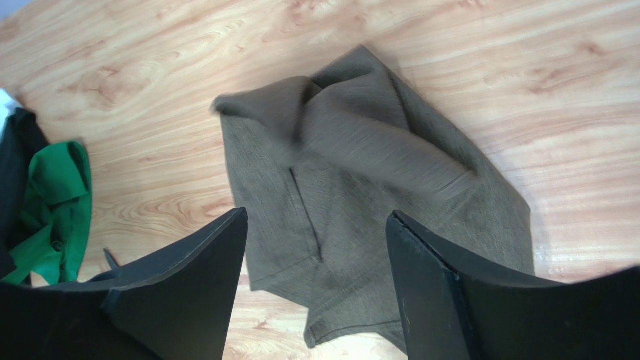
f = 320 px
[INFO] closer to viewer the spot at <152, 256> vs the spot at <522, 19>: the spot at <152, 256>
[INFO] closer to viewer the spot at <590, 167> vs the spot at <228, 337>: the spot at <590, 167>
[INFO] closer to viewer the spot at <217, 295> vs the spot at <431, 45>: the spot at <217, 295>
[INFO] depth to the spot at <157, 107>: 0.411 meters
